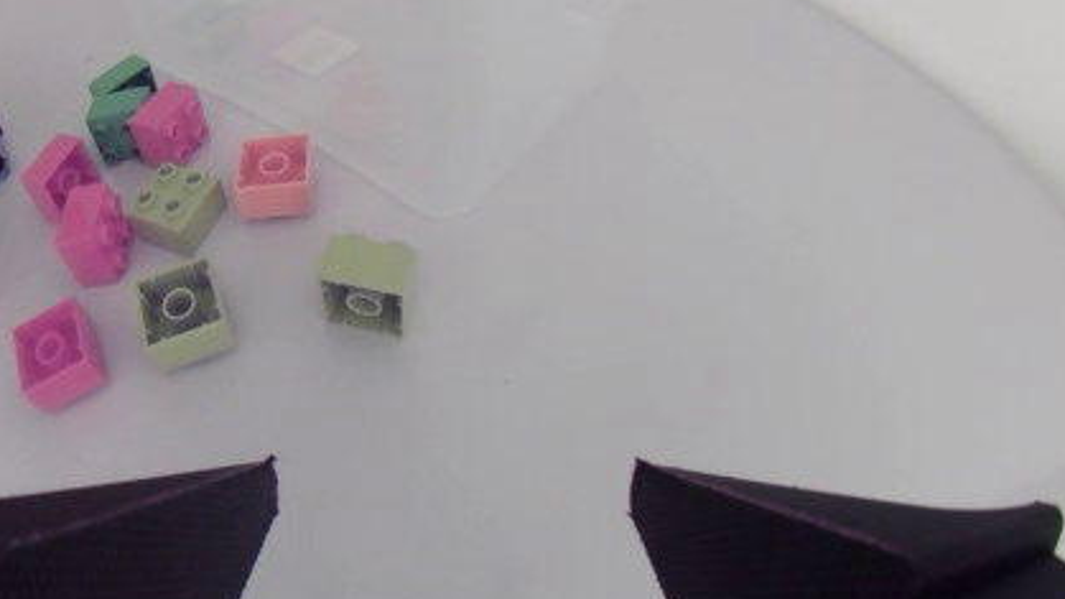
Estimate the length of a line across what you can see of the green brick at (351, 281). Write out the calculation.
Physical span ≈ 3.1 cm
Endpoints: (318, 275), (408, 291)
Span in the image = √((408 - 318)² + (291 - 275)²) = 91 px
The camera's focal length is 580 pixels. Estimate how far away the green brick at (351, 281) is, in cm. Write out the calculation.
Depth = focal length · physical span / span in the image = 580 · 3.1 / 91 = 19.8 cm
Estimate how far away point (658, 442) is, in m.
0.204
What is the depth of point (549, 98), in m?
0.293
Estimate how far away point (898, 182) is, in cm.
30.7
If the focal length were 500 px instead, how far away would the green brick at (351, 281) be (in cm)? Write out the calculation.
Depth = focal length · physical span / span in the image = 500 · 3.1 / 91 = 17.0 cm
